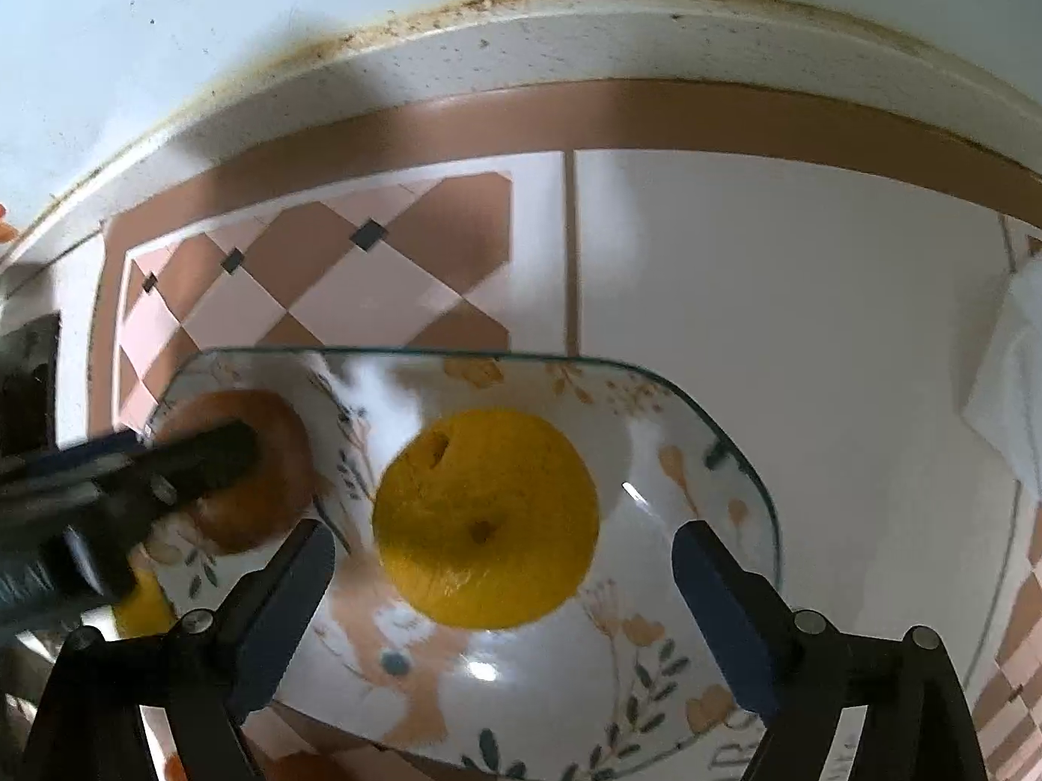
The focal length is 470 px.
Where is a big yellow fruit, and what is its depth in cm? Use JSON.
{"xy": [486, 516], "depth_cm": 10.1}
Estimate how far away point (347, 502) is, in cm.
17.3
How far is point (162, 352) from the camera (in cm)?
21.4
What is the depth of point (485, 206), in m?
0.17
